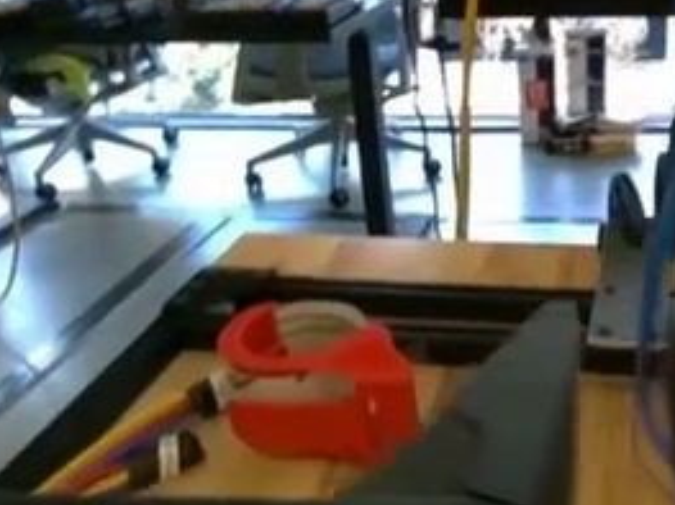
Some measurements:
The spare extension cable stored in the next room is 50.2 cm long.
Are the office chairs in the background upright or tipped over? upright
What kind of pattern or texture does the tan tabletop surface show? wood grain
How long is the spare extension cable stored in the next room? 50.2 cm
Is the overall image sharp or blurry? blurry
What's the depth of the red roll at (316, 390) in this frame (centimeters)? I'd say 48 cm.
